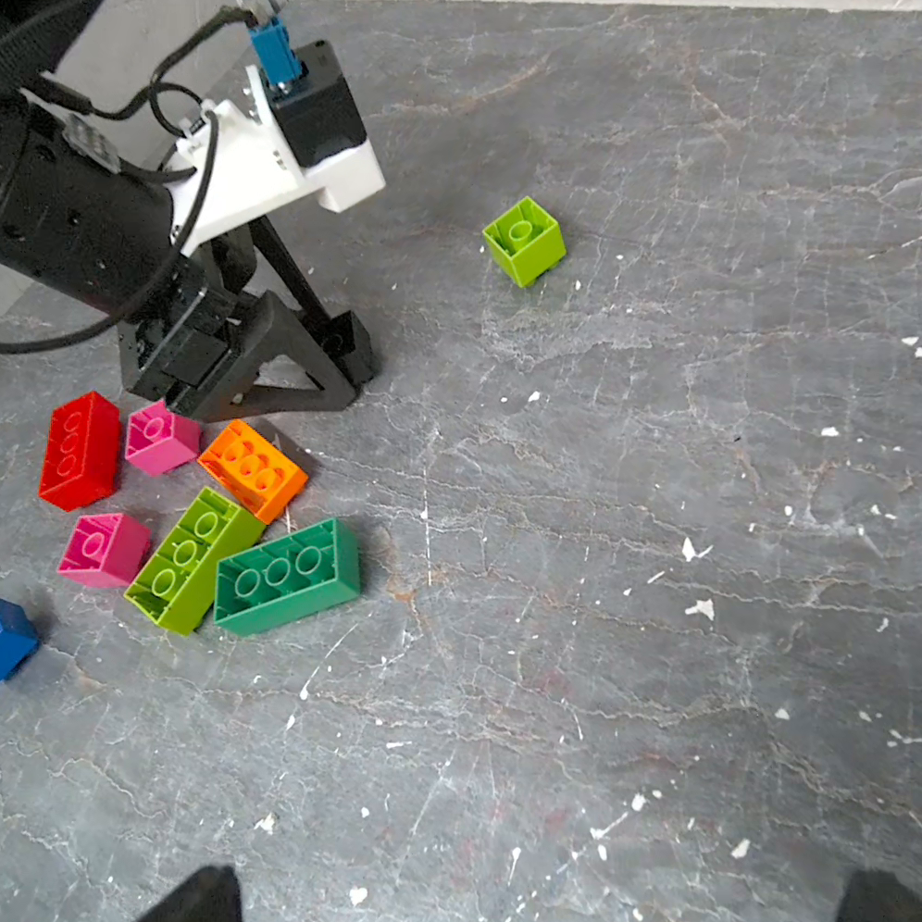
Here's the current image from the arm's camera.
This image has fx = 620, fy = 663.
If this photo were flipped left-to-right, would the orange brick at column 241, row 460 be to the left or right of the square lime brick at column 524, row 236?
right

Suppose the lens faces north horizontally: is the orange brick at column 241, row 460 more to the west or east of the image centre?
west

